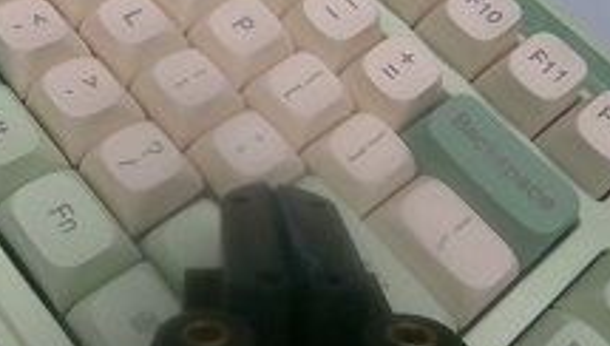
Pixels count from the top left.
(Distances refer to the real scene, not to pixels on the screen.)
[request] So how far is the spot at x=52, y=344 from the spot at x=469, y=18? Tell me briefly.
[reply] Straight line: 11.2 centimetres.
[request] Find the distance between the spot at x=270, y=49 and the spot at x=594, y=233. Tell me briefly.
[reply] Close to 7.7 centimetres.
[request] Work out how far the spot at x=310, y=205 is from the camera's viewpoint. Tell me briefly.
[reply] Close to 9.5 centimetres.
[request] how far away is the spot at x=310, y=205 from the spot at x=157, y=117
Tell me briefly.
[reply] About 4.3 centimetres.
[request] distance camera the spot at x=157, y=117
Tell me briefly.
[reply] The camera is 12.1 centimetres from the spot at x=157, y=117.
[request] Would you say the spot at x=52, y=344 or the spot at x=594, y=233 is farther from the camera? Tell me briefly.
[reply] Probably the spot at x=594, y=233.
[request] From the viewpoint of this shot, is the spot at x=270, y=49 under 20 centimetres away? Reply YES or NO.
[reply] YES
